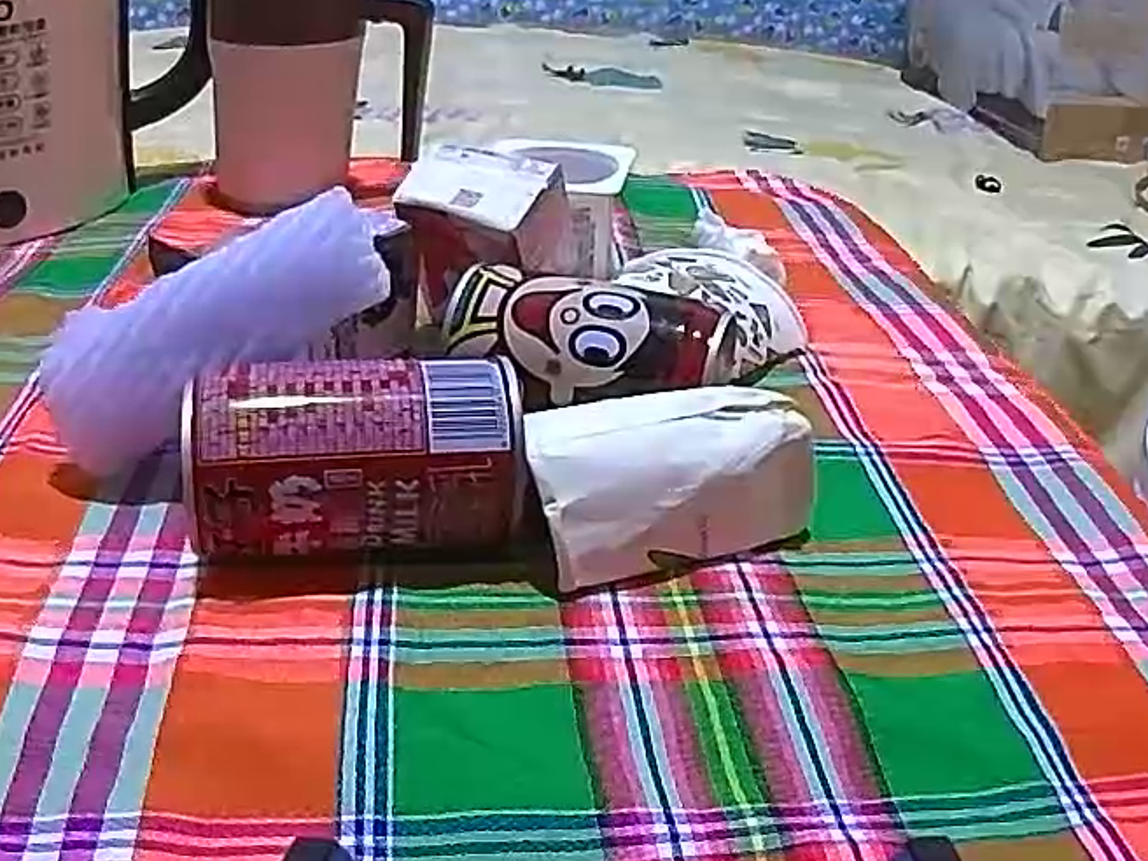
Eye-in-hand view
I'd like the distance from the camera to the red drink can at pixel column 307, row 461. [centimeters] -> About 25.0 centimeters from the camera.
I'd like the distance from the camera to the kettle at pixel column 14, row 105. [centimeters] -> About 43.2 centimeters from the camera.
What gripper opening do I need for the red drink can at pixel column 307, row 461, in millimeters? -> The red drink can at pixel column 307, row 461: about 48 millimeters.
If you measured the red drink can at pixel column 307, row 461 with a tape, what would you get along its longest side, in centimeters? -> About 8.3 centimeters.
